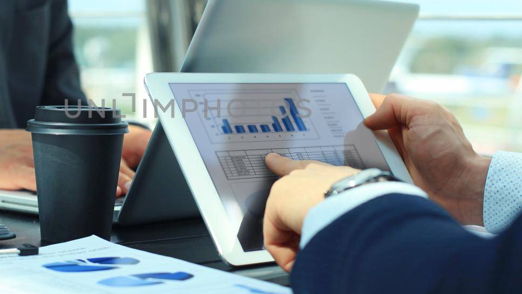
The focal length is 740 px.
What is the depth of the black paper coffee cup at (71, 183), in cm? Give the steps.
Endpoints: (73, 106), (73, 239)
Actual span: about 12.1 cm
Span in the image = 239 - 106 = 133 px
Depth = focal length * actual span / span in the image = 740 * 12.1 / 133 = 67.3 cm
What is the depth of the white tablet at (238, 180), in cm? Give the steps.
Endpoints: (176, 72), (267, 262)
Actual span: about 20.2 cm
Span in the image = sqrt((267 - 176)^2 + (262 - 72)^2) = 211 px
Depth = focal length * actual span / span in the image = 740 * 20.2 / 211 = 70.8 cm
